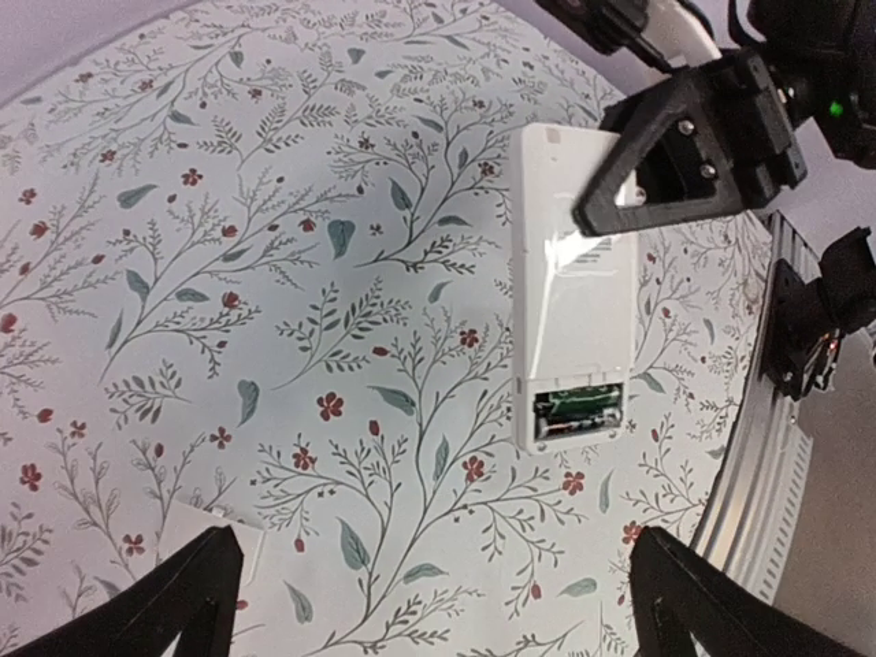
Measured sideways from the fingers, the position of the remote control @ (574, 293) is 2.1 in right.
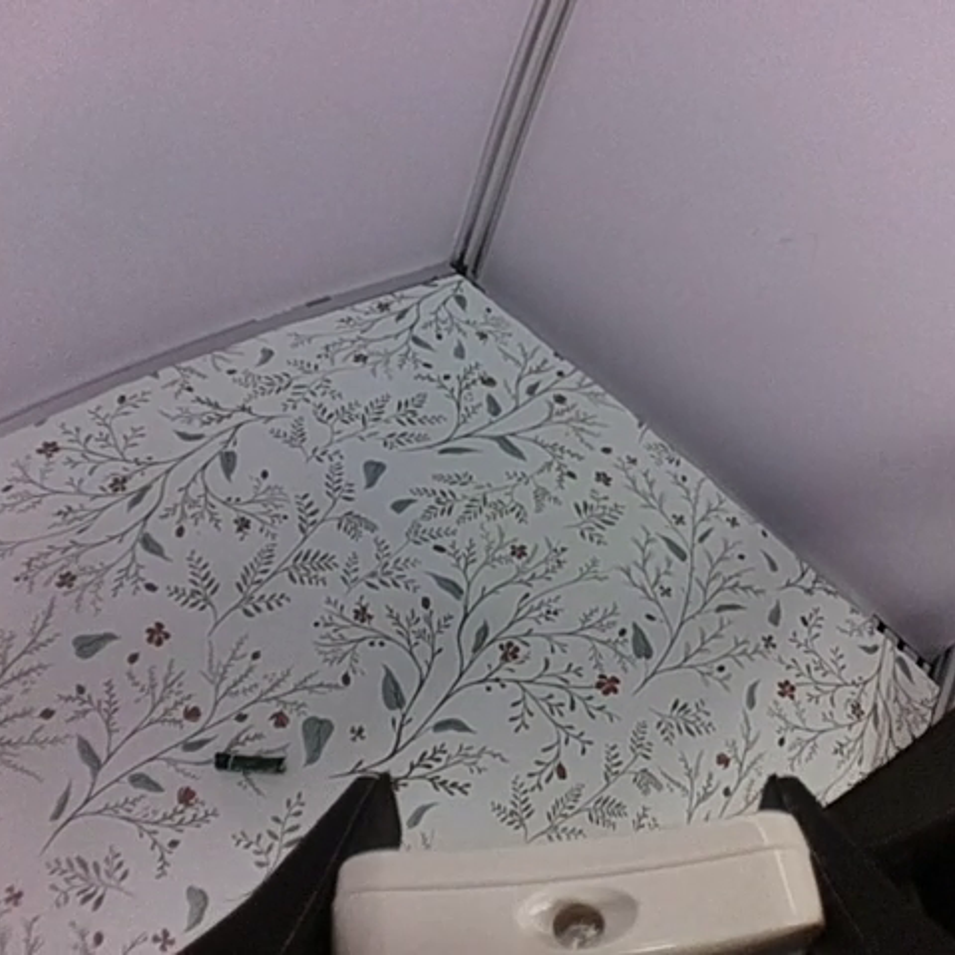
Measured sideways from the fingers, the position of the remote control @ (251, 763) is 7.5 in left.
